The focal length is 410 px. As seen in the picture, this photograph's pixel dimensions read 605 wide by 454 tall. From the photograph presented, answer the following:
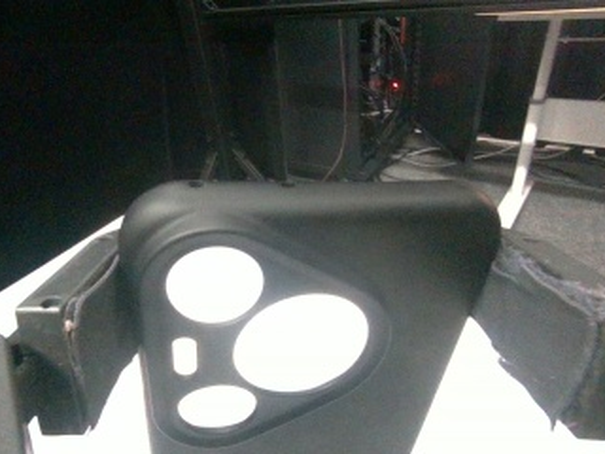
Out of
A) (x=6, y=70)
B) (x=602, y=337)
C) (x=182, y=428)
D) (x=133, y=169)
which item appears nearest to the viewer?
(x=602, y=337)

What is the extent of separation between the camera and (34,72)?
3.252 feet

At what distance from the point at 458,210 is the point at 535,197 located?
1810 mm

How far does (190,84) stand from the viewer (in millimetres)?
1487

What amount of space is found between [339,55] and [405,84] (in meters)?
0.73

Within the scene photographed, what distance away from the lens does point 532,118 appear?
4.751 ft

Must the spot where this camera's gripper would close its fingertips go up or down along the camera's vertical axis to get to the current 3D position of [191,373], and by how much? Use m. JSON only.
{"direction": "down", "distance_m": 0.025}

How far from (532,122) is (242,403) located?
5.332 ft

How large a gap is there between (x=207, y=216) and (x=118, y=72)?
1355 mm

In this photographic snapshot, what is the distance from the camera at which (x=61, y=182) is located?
1126 millimetres

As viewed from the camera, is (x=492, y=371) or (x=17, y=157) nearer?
(x=492, y=371)

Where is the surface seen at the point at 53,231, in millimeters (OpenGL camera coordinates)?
(-727, -14, -1140)

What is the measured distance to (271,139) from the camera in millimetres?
1556

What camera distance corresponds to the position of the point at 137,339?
0.08m

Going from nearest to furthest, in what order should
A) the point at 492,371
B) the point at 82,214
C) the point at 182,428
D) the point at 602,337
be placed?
the point at 602,337
the point at 182,428
the point at 492,371
the point at 82,214

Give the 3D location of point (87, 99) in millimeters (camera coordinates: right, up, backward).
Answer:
(-626, 373, -1144)

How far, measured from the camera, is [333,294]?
8.4 cm

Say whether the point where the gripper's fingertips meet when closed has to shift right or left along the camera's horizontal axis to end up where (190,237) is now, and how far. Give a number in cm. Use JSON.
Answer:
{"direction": "left", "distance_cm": 1.9}

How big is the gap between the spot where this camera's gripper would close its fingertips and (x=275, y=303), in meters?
0.03

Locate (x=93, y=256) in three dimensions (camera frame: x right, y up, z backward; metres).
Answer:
(-0.041, -0.006, -0.078)

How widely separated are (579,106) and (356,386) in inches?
63.93

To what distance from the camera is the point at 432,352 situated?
97 millimetres

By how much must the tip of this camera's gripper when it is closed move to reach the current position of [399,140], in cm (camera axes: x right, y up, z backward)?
(47.2, 42.8, -194.8)

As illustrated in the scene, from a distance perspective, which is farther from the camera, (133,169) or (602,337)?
(133,169)

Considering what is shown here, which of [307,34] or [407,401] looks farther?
[307,34]

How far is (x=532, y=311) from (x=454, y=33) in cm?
172.5

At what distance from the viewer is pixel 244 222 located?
7.5 centimetres
